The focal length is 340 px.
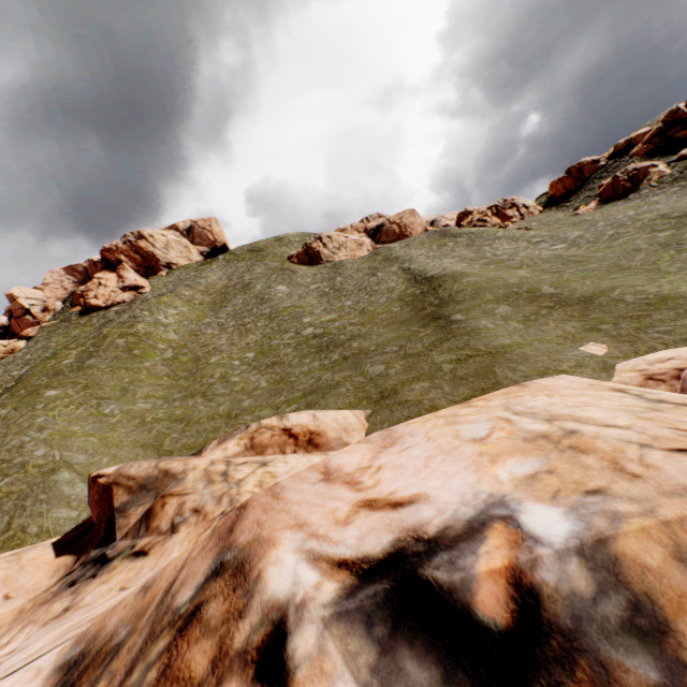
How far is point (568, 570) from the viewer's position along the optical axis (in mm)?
2117

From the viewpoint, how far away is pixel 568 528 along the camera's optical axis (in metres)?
2.30

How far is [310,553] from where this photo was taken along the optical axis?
107 inches

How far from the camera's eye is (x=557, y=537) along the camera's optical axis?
2250 mm

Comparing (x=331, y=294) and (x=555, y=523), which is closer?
(x=555, y=523)

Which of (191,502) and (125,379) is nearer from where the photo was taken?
(191,502)

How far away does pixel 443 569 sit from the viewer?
2.24 meters

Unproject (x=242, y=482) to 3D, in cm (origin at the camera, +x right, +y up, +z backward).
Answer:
(-312, -427, -1055)

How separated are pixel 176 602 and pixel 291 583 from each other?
133cm

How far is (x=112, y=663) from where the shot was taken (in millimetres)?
2904

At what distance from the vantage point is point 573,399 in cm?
468

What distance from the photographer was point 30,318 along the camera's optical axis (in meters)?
65.4

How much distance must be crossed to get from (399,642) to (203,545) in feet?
7.51

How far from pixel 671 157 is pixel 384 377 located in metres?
49.1

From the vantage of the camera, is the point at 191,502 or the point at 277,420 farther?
the point at 277,420

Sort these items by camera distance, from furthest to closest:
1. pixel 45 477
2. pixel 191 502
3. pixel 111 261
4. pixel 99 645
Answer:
pixel 111 261
pixel 45 477
pixel 191 502
pixel 99 645

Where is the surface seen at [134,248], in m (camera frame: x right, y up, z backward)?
(-43.08, 19.60, -70.88)

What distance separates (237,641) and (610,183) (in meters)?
57.5

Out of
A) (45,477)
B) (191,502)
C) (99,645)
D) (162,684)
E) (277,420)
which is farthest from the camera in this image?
(45,477)

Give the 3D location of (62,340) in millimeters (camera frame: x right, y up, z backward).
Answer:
(-44435, 425, -54375)

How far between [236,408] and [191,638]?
20.9 m

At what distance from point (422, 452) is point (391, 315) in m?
24.7

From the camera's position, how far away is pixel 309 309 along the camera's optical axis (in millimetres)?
37938
